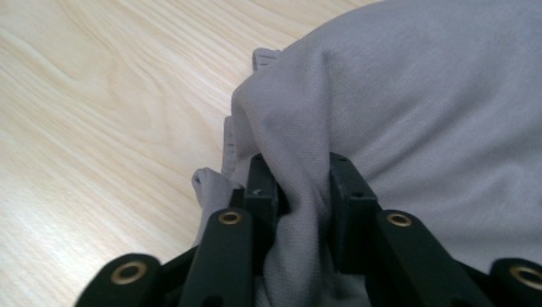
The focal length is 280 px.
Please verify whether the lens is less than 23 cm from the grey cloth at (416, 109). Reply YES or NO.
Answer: YES
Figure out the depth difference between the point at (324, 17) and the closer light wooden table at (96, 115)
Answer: 5.0 cm
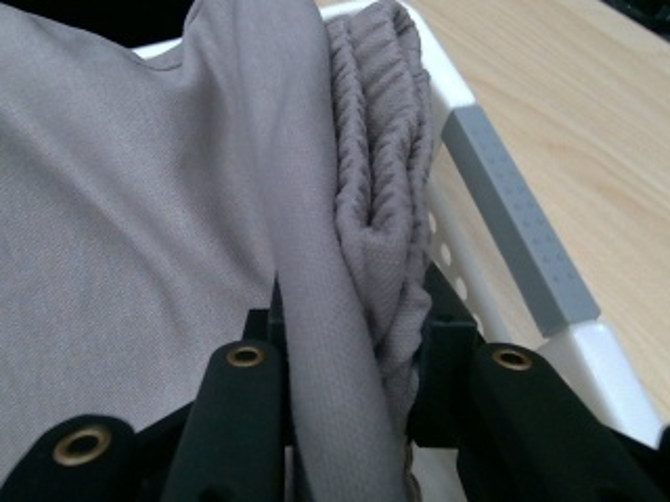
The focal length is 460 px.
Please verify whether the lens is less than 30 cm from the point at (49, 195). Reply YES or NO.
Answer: YES
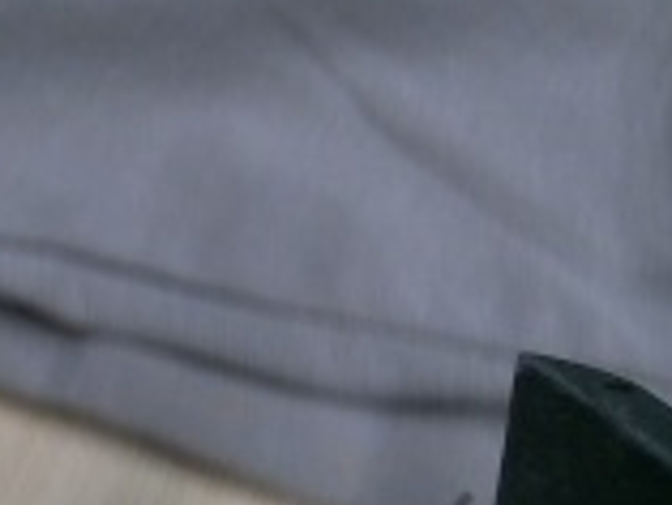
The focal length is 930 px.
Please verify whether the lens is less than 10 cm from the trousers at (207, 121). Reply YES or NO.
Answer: NO
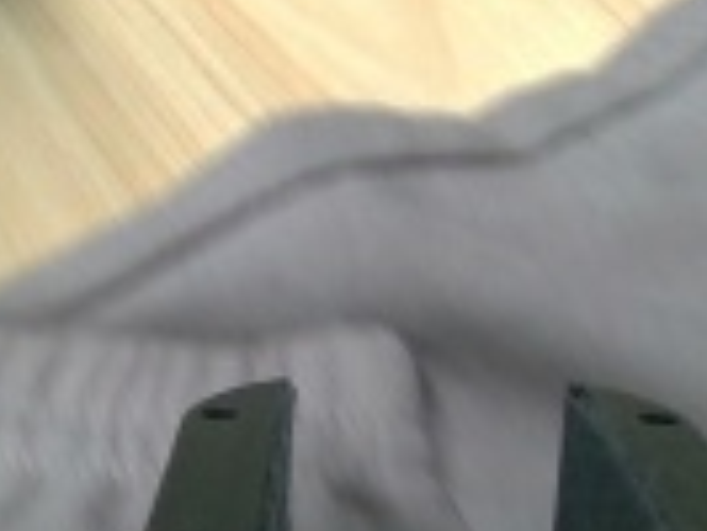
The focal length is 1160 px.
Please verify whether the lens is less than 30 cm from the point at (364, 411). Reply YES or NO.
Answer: YES
